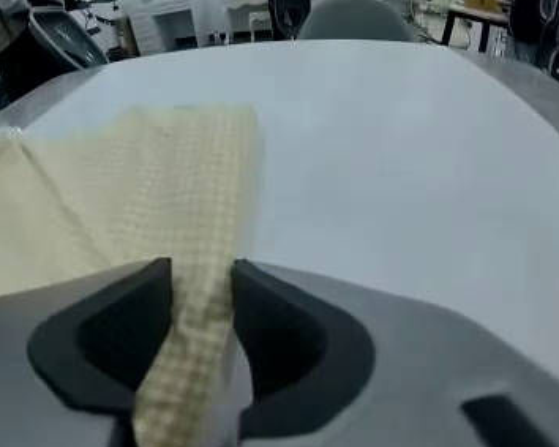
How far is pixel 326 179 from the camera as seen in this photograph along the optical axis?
0.175 m

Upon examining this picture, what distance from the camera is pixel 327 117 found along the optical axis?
0.223 meters

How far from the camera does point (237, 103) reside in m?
0.241

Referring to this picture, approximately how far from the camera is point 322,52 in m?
0.334

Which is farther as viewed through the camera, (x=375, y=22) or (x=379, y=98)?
(x=375, y=22)

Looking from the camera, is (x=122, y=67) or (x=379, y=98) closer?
(x=379, y=98)

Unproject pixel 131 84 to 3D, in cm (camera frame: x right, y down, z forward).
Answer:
(-22.9, -21.4, 28.3)

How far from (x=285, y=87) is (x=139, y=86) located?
22.8cm

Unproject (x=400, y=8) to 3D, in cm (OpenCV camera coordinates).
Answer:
(327.2, -452.1, 413.5)

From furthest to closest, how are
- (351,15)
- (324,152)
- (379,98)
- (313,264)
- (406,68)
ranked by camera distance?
(351,15) → (406,68) → (379,98) → (324,152) → (313,264)

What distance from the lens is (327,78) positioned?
0.914 feet

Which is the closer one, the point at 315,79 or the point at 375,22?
the point at 315,79

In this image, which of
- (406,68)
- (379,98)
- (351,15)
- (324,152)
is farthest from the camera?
(351,15)

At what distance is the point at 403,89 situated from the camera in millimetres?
262

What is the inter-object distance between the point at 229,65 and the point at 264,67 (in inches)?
2.32

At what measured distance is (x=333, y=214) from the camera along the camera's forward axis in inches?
6.24

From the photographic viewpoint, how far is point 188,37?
9.362ft

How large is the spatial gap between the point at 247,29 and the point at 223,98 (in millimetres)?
3647

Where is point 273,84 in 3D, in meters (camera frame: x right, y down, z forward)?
(0.001, -0.170, 0.268)

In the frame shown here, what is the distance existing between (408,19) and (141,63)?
6.568m

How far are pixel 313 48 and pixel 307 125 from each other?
24.8cm

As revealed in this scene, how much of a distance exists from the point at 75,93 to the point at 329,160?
0.437 meters

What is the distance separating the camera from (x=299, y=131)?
0.683 feet
